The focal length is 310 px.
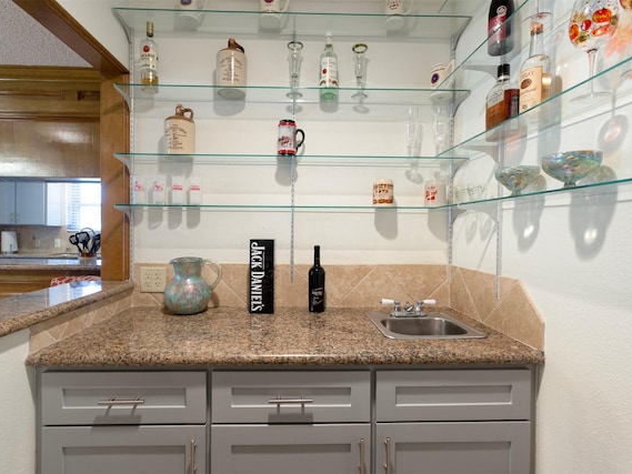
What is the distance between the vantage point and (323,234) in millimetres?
1622

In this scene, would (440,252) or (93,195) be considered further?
(93,195)

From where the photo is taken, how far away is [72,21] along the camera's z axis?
1.15m

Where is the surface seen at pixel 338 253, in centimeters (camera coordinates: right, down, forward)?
(11, 9, 163)

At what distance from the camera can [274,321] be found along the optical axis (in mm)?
1343

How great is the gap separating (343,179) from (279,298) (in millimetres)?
698

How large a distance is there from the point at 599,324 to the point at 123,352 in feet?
4.43

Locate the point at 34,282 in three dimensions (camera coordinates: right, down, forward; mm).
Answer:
(-2213, 358, 2381)

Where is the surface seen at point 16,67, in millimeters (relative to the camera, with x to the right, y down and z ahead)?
(-2343, -1326, 2357)

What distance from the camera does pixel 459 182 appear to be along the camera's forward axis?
159 cm

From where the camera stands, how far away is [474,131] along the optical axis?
142cm

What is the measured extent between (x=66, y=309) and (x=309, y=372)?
869mm

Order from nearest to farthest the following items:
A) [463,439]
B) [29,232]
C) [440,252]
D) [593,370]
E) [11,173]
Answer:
[593,370], [463,439], [440,252], [11,173], [29,232]

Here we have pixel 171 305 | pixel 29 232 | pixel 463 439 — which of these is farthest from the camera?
pixel 29 232

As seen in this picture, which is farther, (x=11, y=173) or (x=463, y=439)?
(x=11, y=173)

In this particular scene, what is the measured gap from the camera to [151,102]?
1565 mm

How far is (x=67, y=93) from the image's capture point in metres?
2.43

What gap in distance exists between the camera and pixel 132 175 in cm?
152

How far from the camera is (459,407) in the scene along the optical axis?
102cm

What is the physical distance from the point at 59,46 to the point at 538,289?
10.0ft

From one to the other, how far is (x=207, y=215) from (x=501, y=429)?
1.48 metres

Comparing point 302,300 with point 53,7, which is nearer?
point 53,7

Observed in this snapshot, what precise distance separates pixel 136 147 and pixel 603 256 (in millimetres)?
1896
